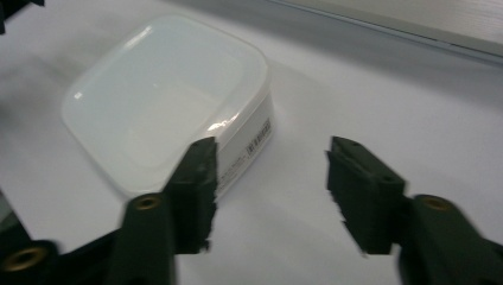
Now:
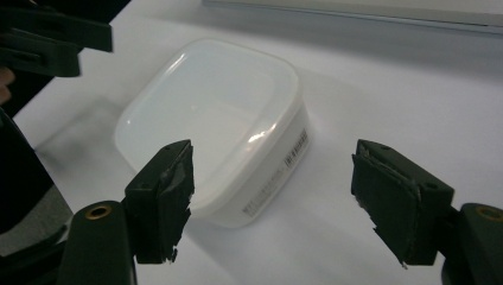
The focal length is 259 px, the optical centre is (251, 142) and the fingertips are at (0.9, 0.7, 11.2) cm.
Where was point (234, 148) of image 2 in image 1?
[194, 133]
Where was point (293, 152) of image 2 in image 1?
[256, 141]
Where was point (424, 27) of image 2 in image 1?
[385, 34]
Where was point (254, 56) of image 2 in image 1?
[224, 40]
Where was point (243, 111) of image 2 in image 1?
[207, 96]
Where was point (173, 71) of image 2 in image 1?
[136, 45]
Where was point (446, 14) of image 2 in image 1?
[405, 25]
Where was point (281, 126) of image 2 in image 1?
[245, 114]
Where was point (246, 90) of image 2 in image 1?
[211, 75]
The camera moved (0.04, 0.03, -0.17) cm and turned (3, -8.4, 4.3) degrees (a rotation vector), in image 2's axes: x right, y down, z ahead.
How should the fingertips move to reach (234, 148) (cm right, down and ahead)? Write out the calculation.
Match in image 1: (194, 133)
Lens distortion: small
Without the rotation = (194, 133) rotated by (-3, 8.4, -4.3) degrees = (233, 149)
Shift in x = 233 − 234 = -1 px, too small to triangulate
Depth by eye ≈ 14.3 cm
Right of the camera = (x − centre x) × depth / focal length = (234 − 251) × 14.3 / 259 = -0.9 cm
Down from the camera = (y − centre y) × depth / focal length = (148 − 142) × 14.3 / 259 = 0.3 cm
Offset = (right, down, depth) − fingertips = (-0.9, 0.3, 14.3) − (0.9, 0.7, 11.2) = (-1.8, -0.4, 3.1) cm
Between the fingers? no
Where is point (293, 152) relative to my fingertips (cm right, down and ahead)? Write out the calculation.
Match in image 1: (256, 141)
Lens distortion: small
Without the rotation = (256, 141) rotated by (-3, 8.4, -4.3) degrees = (295, 153)
Shift in x = 295 − 293 = 2 px, too small to triangulate
Depth by eye ≈ 18.3 cm
Right of the camera = (x − centre x) × depth / focal length = (293 − 251) × 18.3 / 259 = 3.0 cm
Down from the camera = (y − centre y) × depth / focal length = (152 − 142) × 18.3 / 259 = 0.7 cm
Offset = (right, down, depth) − fingertips = (3.0, 0.7, 18.3) − (0.9, 0.7, 11.2) = (2.1, 0.0, 7.1) cm
Between the fingers? no
